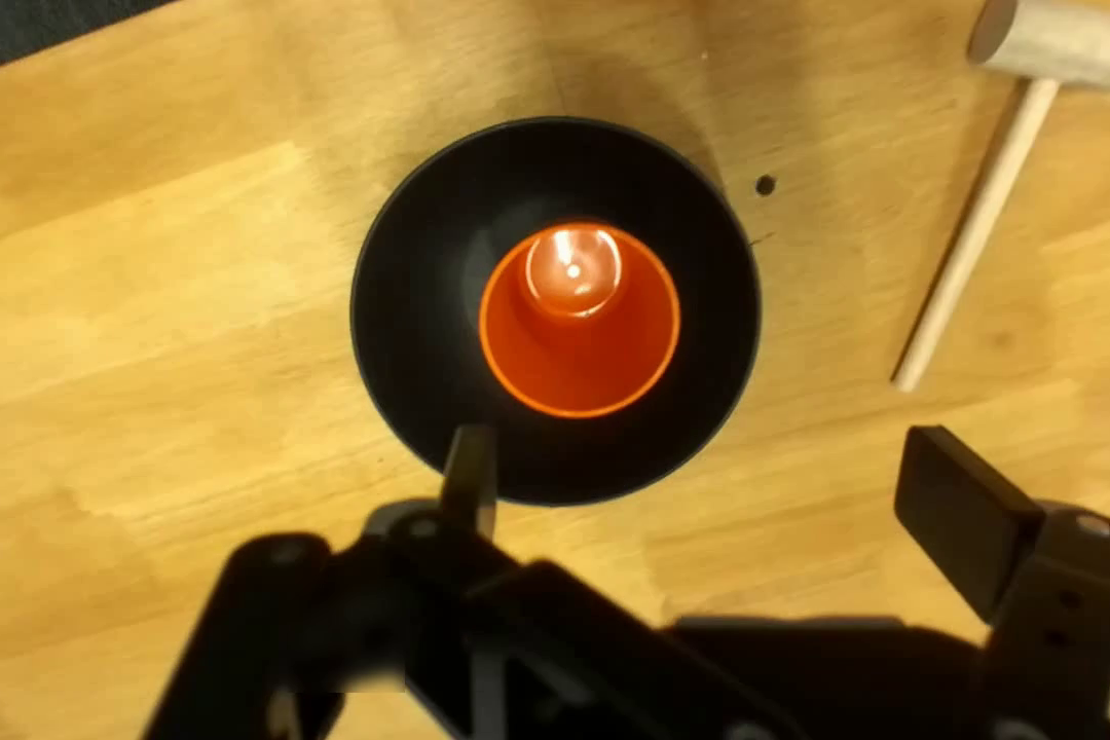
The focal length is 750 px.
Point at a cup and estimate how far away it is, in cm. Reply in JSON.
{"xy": [579, 354], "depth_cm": 37.1}
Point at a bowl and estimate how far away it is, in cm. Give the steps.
Pixel: (414, 308)
Endpoints: (371, 227), (742, 391)
Apparent size = sqrt((742 - 371)^2 + (391 - 227)^2) = 406 px
Real size ≈ 17.5 cm
Distance = focal length * real size / apparent size = 750 * 17.5 / 406 = 32.3 cm
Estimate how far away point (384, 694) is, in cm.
48.6
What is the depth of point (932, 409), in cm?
41.6
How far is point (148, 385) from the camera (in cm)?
41.6
